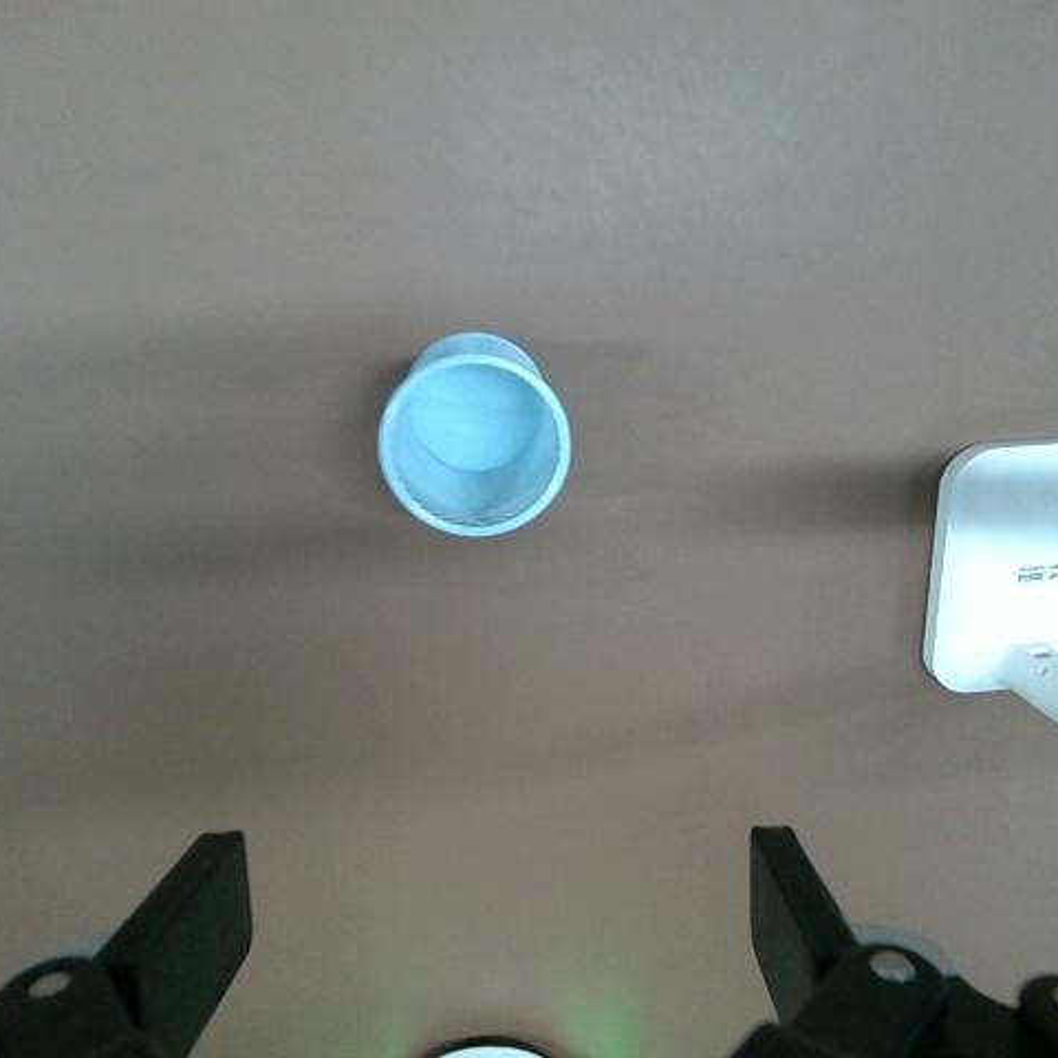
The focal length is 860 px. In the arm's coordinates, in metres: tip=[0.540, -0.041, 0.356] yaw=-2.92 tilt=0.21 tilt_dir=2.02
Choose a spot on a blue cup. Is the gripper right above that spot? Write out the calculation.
Blue cup: pixel (477, 437)
Where the gripper would land: (500, 444)
Error right in the image: about -0.013 m
Error up in the image: about 0.005 m
Image right, in the arm's axes = (cos(yaw), sin(yaw)) = (cos(-2.92), sin(-2.92)) = (-0.976, -0.220)
Image up, in the arm's axes = (-sin(yaw), cos(yaw)) = (0.220, -0.976)
Move = error right * image right + error up * image up = -0.013 * (-0.976, -0.220) + 0.005 * (0.220, -0.976) = (0.014, -0.002) m
Goal = tip + move = (0.540, -0.041) + (0.014, -0.002) = (0.554, -0.043) m
Distance to move = sqrt(0.014^2 + (-0.002)^2) = 0.014 m
Lined up (within 0.02 m)? 0.014 < 0.02, so yes
